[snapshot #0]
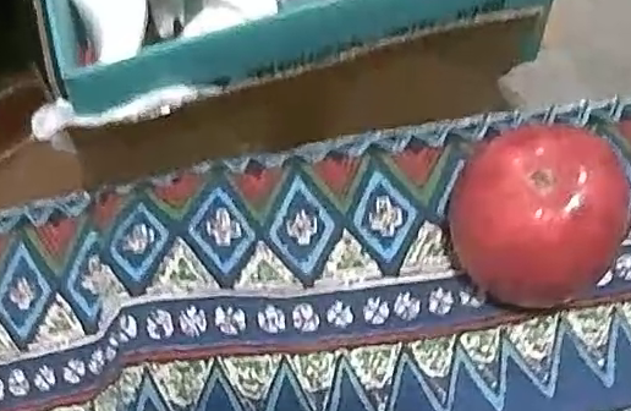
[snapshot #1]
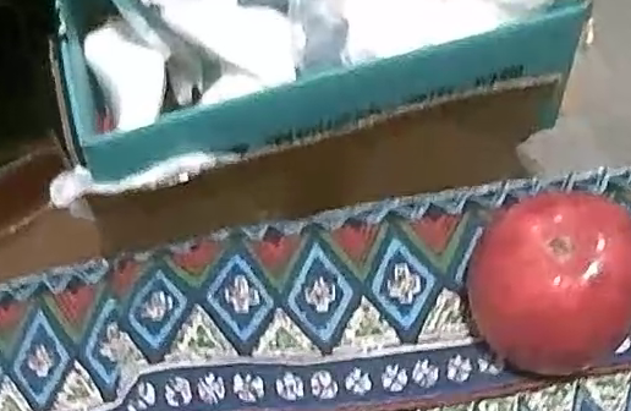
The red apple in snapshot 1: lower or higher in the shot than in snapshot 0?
lower
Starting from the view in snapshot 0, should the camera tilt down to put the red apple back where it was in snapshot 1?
no
